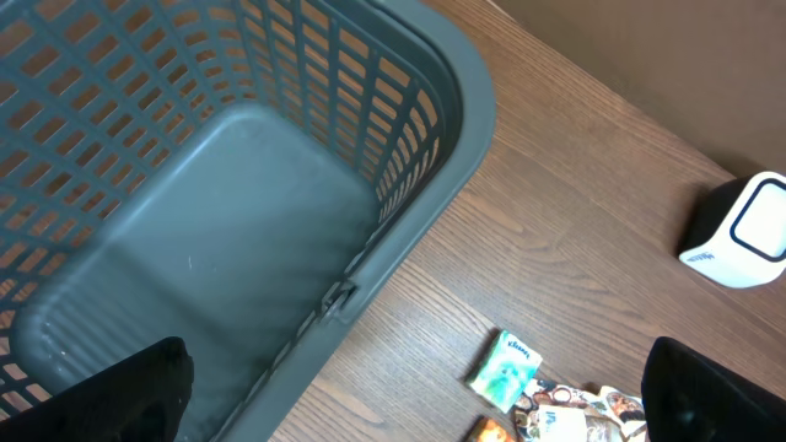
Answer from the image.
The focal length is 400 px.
To bring the white barcode scanner to the horizontal middle of the image, push it to the left.
To reach the grey latticed plastic basket @ (247,136), the white barcode scanner would have to move horizontally in the image, toward the left.
The horizontal direction the grey latticed plastic basket @ (247,136) must move in the image to reach the soft white-and-green Kleenex tissue pack is right.
